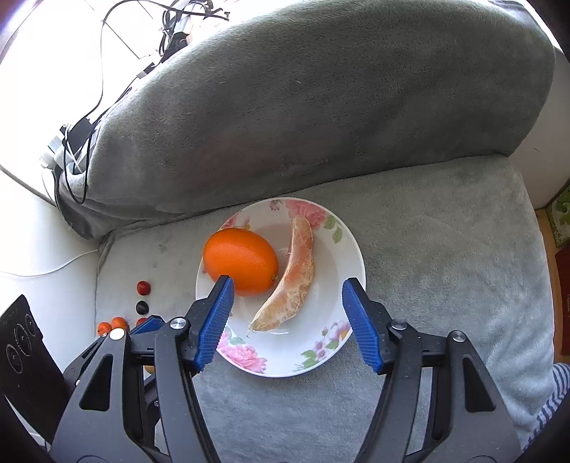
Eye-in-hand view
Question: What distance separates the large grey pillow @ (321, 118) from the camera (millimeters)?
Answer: Roughly 167 mm.

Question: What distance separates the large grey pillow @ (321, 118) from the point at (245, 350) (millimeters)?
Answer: ~227 mm

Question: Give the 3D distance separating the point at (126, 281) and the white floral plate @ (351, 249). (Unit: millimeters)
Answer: About 410 mm, straight-line.

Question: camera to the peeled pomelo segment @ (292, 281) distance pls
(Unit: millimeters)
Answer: About 190 mm.

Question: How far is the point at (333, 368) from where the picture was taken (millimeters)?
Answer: I'd say 173 mm.

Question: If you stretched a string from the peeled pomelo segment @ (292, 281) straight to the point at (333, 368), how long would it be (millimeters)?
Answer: Approximately 95 mm.

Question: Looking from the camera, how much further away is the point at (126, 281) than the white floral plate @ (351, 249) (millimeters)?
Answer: The point at (126, 281) is 152 mm farther back.

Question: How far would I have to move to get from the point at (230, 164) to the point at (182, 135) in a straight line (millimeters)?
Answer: roughly 63 mm

